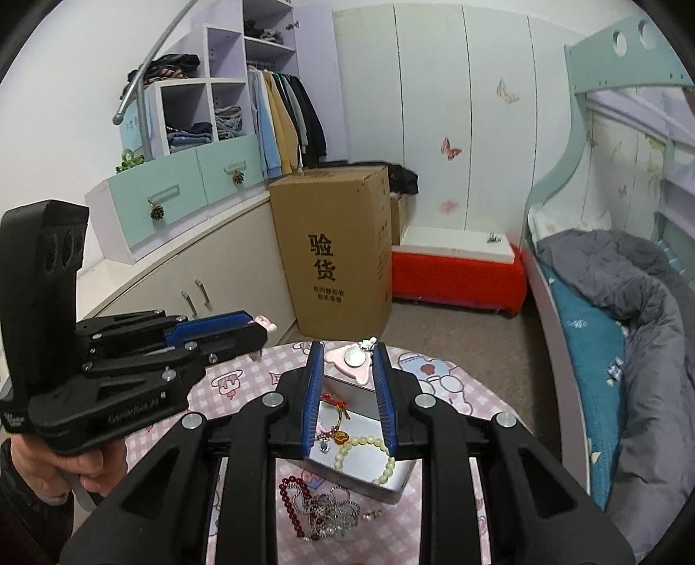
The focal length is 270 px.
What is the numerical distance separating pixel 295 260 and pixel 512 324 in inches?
48.34

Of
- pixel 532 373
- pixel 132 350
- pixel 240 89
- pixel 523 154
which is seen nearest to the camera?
pixel 132 350

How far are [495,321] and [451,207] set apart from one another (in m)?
0.714

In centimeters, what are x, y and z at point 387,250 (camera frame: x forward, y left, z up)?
(125.9, -19.5, 15.4)

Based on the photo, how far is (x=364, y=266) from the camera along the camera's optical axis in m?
1.089

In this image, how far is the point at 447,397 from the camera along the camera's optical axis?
0.294 meters

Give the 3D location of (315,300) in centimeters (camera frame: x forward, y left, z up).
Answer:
(127.0, 14.9, -8.0)

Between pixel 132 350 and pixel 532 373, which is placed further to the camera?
pixel 532 373

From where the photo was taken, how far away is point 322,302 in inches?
49.57

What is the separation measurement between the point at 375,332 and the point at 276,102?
1214 millimetres

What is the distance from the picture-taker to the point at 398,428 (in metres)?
0.070

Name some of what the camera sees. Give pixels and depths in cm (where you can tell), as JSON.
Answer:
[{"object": "box", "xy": [393, 483], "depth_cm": 21.6}, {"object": "charm", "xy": [266, 323], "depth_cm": 16.8}, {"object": "mirror", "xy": [352, 363]}, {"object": "amber pendant", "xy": [340, 437], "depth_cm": 26.7}, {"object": "silver chain", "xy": [334, 512]}, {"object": "pale bead bracelet", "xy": [382, 456]}]

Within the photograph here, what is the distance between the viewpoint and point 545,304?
931 mm

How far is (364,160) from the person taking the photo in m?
1.509

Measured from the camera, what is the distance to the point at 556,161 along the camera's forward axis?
1050mm

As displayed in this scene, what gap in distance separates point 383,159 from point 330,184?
718 mm

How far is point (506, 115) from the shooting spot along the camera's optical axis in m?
1.054

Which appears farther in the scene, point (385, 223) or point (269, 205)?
point (385, 223)
